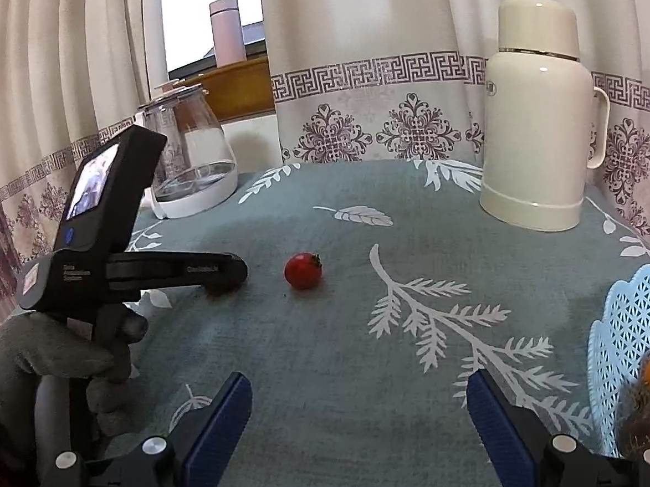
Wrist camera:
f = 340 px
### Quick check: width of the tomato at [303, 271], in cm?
3 cm

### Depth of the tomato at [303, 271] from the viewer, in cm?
26 cm

